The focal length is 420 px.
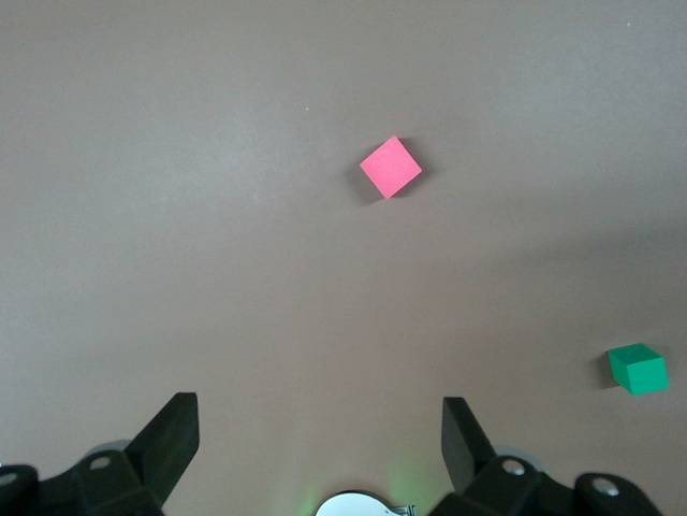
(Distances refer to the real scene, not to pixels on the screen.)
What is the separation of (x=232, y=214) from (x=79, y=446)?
531 mm

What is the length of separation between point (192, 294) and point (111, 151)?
252 mm

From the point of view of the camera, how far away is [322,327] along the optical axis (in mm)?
661

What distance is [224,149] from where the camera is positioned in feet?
2.027

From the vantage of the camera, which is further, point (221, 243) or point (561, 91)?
point (221, 243)

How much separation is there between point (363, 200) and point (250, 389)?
14.42 inches

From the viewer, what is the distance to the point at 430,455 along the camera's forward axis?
2.266 ft

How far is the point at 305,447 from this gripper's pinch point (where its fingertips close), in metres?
0.606

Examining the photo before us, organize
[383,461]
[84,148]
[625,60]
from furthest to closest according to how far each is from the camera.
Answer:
[383,461] → [84,148] → [625,60]

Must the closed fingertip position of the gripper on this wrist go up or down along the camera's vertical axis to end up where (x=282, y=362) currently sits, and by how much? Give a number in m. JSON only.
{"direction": "down", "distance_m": 0.102}

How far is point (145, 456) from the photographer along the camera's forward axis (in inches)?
4.49

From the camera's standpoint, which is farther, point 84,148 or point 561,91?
point 84,148

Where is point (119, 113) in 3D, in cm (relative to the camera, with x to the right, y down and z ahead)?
(-34.2, -22.4, 62.1)

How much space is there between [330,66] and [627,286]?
533 millimetres

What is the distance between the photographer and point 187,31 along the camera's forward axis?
588mm

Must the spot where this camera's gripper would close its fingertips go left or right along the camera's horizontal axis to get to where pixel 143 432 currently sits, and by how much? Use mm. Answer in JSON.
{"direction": "left", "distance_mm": 49}

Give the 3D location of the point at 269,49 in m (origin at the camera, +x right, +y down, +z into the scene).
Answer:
(-0.108, -0.299, 0.582)

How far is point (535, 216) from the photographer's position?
59.5cm

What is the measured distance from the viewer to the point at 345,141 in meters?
0.599

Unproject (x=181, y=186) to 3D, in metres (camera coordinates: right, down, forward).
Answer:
(-0.253, -0.117, 0.636)

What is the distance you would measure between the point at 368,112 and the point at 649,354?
1.727ft

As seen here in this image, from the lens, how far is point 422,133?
0.586 m

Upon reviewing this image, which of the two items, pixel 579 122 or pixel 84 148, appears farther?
pixel 84 148

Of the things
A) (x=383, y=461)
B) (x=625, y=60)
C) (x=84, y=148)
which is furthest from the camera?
(x=383, y=461)

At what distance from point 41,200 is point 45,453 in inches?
18.49

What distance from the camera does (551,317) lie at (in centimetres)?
62.3

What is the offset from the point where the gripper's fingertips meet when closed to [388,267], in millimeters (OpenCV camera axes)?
(73, -55, 467)
